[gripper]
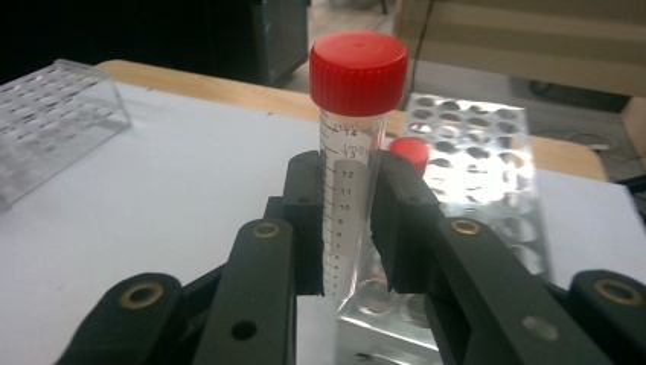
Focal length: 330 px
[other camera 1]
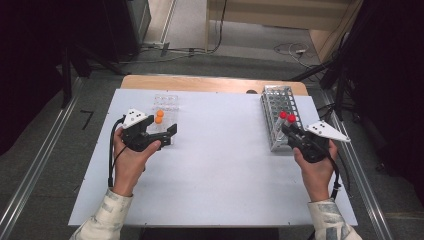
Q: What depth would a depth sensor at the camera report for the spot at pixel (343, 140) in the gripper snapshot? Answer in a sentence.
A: It's roughly 76 millimeters from the lens.
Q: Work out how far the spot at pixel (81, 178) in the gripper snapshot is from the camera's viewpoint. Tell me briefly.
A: Estimated at 340 millimeters.
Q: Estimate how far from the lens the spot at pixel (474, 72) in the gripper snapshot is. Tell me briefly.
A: 2117 millimeters, roughly.
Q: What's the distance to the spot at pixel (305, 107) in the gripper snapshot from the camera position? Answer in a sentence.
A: It's 488 millimeters away.
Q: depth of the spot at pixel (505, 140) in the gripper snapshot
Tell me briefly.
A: Estimated at 265 millimeters.
